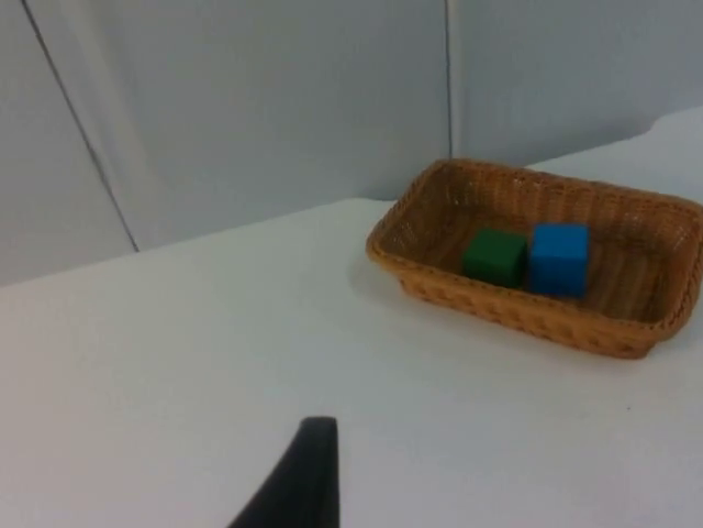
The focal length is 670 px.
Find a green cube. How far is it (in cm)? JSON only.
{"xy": [494, 255], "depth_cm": 62.8}
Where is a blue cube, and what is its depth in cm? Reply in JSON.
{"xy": [558, 260], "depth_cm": 61.8}
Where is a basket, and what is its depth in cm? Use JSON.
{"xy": [615, 330], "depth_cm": 54.4}
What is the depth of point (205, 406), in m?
0.610
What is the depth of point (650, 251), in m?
0.677
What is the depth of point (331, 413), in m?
0.589
